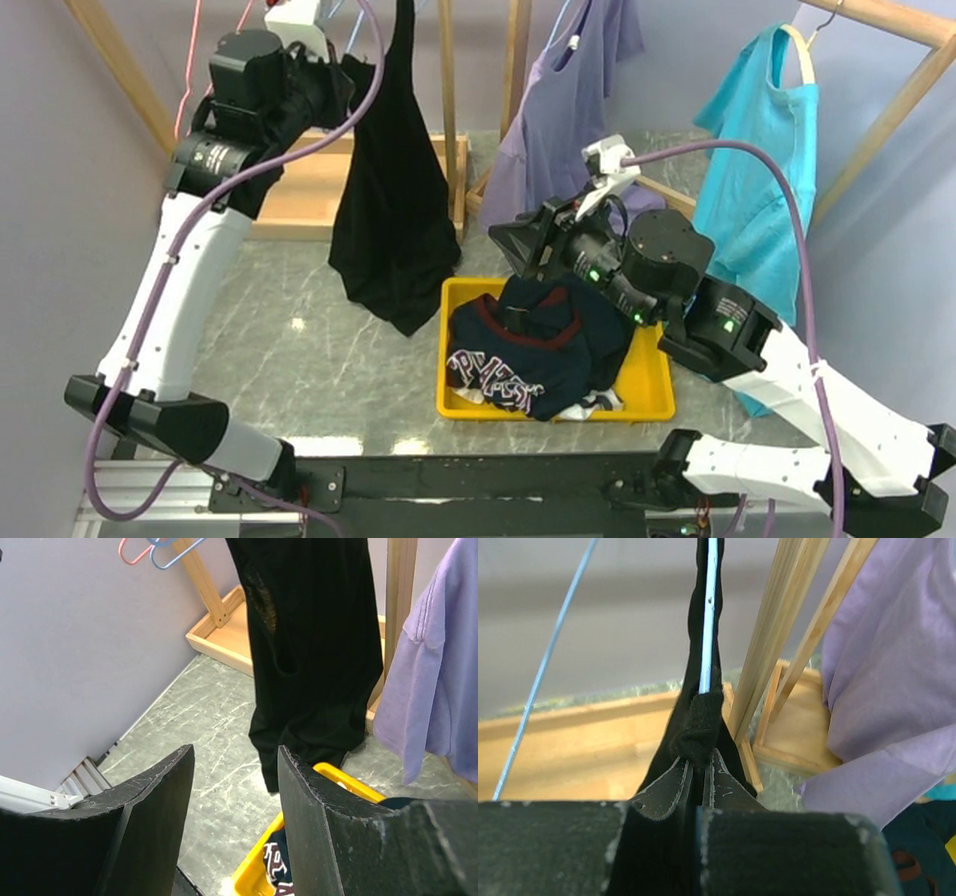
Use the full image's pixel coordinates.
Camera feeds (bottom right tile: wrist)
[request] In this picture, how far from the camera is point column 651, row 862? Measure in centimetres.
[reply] Point column 651, row 862 is at a depth of 5.1cm.
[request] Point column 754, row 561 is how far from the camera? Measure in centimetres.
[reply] The estimated depth of point column 754, row 561 from the camera is 47.5cm.
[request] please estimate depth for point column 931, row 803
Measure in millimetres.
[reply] Point column 931, row 803 appears at a camera distance of 524mm.
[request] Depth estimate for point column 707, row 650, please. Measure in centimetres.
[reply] Point column 707, row 650 is at a depth of 12.8cm.
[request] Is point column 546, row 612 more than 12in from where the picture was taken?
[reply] Yes
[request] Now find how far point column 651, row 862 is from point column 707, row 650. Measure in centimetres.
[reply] The estimated distance from point column 651, row 862 to point column 707, row 650 is 9.5cm.
